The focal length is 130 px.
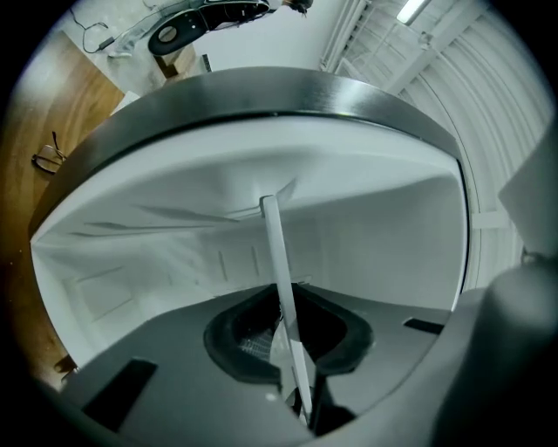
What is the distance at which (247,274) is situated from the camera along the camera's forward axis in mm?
228

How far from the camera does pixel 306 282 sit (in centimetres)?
23.0

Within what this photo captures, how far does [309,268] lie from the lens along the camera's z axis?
23.2 centimetres

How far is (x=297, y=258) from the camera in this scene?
0.232 metres

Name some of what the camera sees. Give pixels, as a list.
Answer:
- thin white shelf [275, 253]

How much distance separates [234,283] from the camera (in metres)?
0.226

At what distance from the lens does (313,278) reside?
23.1cm

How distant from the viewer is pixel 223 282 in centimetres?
22.4
